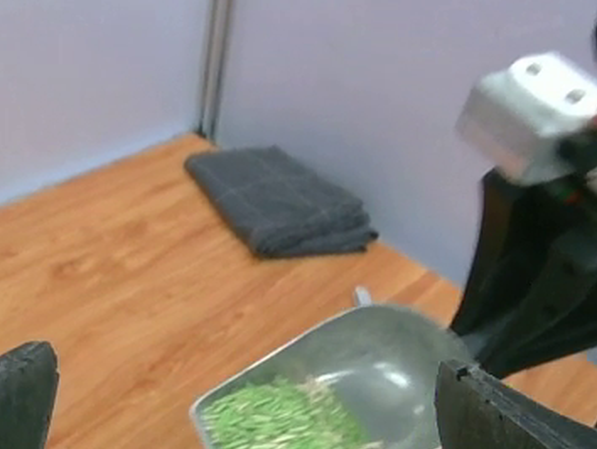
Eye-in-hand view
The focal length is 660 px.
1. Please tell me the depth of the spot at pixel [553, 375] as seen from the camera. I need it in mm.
768 mm
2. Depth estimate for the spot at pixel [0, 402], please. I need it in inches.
4.4 in
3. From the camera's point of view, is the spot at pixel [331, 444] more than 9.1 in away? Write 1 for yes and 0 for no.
1
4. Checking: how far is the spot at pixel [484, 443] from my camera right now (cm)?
11.9 cm
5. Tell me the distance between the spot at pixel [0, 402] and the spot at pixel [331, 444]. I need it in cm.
21.6 cm
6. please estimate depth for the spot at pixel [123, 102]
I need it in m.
0.952 m
